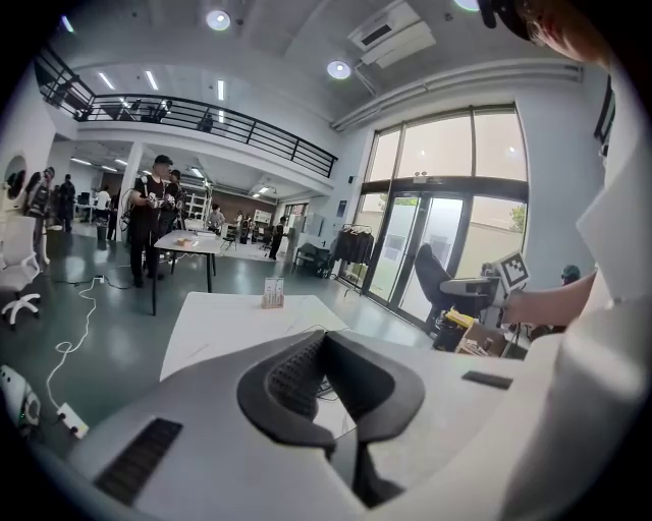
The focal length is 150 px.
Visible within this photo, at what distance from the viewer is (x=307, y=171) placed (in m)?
3.979

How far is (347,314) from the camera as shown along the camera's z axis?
2.403 metres

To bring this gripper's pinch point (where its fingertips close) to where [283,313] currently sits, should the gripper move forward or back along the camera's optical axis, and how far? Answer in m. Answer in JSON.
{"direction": "forward", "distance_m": 0.548}

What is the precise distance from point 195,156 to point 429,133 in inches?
226.94

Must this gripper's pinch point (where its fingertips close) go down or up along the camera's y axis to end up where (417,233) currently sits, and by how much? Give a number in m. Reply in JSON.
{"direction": "up", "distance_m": 0.476}

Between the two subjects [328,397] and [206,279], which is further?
[206,279]

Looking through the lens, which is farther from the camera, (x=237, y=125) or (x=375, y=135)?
(x=375, y=135)

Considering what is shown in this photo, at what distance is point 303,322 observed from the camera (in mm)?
630

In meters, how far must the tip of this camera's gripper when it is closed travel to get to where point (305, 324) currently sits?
0.572

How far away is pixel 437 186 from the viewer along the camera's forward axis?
92.70 inches

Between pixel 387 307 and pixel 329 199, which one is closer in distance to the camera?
pixel 387 307

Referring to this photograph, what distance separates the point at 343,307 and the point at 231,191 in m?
5.958

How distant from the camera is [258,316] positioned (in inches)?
22.72

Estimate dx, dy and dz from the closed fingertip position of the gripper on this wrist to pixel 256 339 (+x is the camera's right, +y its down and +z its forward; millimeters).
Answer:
(-235, 230, 344)

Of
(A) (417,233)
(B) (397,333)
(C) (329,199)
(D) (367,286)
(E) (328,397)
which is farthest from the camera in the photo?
(C) (329,199)

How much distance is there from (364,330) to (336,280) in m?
2.207

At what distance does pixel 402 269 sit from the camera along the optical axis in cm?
278.3

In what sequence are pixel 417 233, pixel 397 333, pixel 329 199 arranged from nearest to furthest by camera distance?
pixel 397 333, pixel 417 233, pixel 329 199

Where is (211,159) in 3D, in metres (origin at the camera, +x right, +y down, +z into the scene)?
(-3.047, -2.628, 3.191)

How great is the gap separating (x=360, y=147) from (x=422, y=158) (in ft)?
6.216

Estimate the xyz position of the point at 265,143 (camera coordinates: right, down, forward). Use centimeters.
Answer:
(-149.1, -287.3, 327.5)

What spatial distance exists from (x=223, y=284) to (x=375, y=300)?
3006 mm

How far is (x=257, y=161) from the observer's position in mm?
3238

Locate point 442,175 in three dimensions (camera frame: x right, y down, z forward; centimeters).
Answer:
(224.8, -151.8, 226.2)

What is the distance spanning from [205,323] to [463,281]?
74.6 centimetres

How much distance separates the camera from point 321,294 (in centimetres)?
297.7

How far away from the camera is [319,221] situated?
4824 mm
